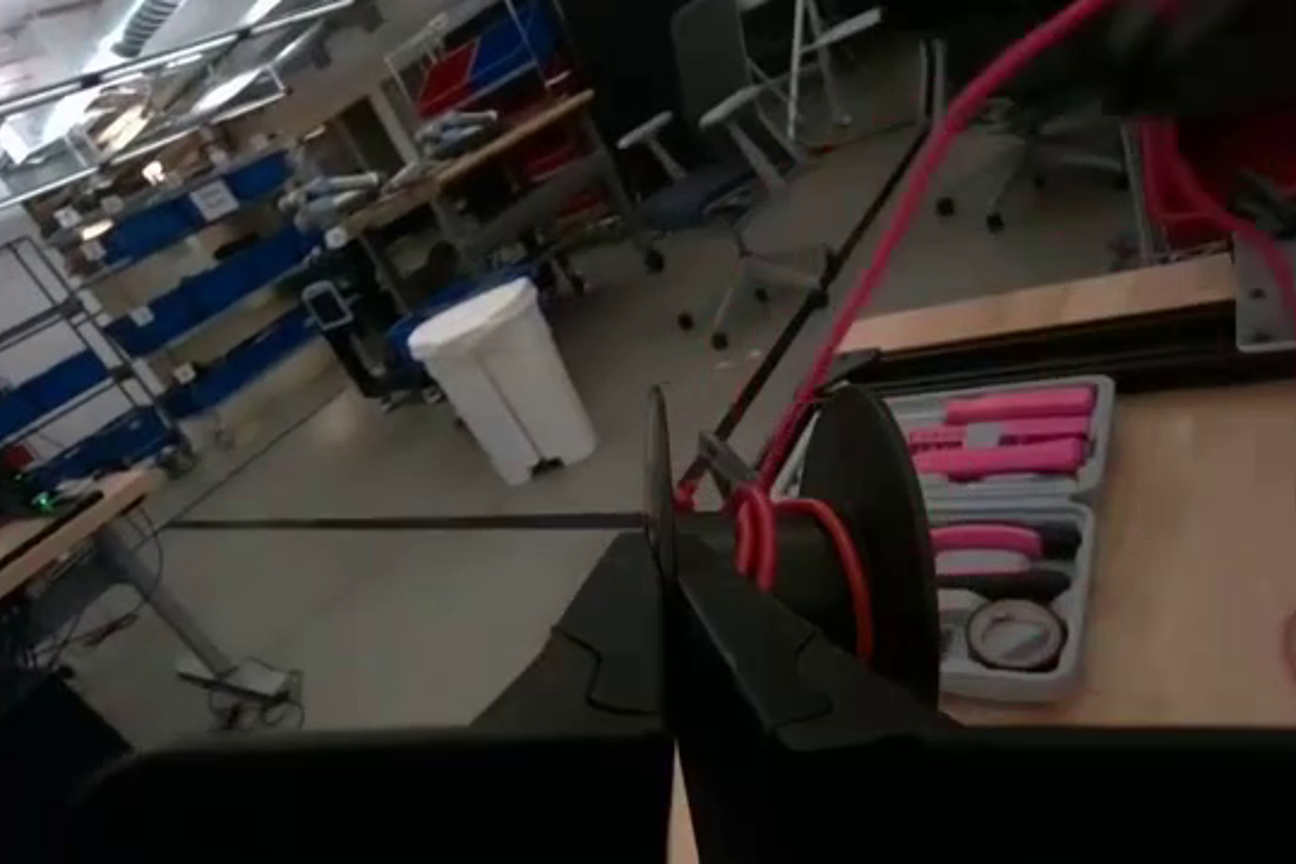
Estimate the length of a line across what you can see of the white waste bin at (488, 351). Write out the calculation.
Physical size ≈ 37.9 cm
Opposite edges: (456, 407), (563, 363)
Size in the image = √((563 - 456)² + (407 - 363)²) = 116 px
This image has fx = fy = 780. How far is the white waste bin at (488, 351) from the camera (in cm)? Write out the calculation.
Depth = focal length × physical size / size in the image = 780 × 37.9 / 116 = 254.8 cm
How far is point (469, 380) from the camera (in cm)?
250.3
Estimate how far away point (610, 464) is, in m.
2.56
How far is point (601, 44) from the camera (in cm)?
351.4
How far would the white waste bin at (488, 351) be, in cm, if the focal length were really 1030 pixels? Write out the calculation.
Depth = focal length × physical size / size in the image = 1030 × 37.9 / 116 = 336.5 cm
